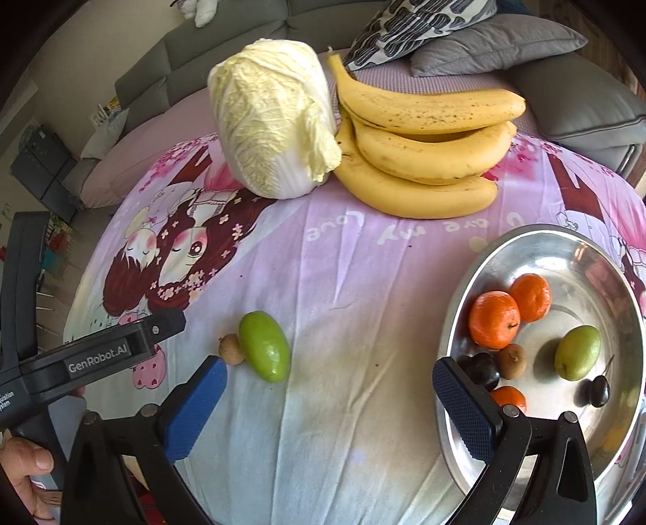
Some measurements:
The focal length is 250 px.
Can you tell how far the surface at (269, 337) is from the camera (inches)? Around 6.7 in.
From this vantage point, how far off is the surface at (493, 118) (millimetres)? Around 138 mm.
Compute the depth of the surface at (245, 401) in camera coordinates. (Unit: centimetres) Around 17.7 cm.
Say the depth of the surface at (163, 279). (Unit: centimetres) Around 26.1 cm.
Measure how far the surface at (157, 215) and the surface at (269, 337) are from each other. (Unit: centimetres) Around 29.7 cm.
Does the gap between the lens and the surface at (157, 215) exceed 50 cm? No.
